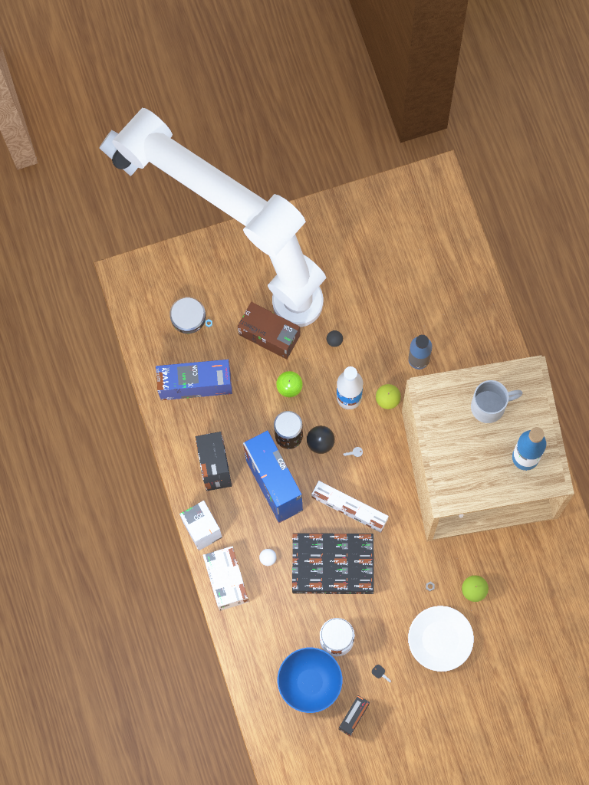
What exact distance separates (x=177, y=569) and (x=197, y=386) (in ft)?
3.225

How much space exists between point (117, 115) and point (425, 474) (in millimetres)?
1916

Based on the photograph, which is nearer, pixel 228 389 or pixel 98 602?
pixel 228 389

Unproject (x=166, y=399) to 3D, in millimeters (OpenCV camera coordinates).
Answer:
(-305, 17, 4640)

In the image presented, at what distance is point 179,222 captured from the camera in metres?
5.632

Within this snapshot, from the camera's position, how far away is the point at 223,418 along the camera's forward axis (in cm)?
463.1

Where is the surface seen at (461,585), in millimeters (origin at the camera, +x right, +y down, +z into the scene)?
(387, 447, 4527)

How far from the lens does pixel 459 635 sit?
14.745ft

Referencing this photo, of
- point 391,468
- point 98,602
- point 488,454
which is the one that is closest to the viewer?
point 488,454

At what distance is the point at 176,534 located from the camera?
213.11 inches

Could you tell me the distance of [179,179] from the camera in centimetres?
434.9

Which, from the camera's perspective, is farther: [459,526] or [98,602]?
[98,602]

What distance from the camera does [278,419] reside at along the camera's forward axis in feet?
14.773

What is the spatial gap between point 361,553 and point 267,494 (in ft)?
0.849

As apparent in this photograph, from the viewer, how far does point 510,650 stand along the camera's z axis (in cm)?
448.9

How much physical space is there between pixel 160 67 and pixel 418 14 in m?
1.146

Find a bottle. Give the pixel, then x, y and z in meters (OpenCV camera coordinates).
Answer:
[349,389], at (0.126, -0.008, 4.475)

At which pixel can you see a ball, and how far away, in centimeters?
(320,439), 454.7 centimeters

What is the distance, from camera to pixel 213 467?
4425 millimetres
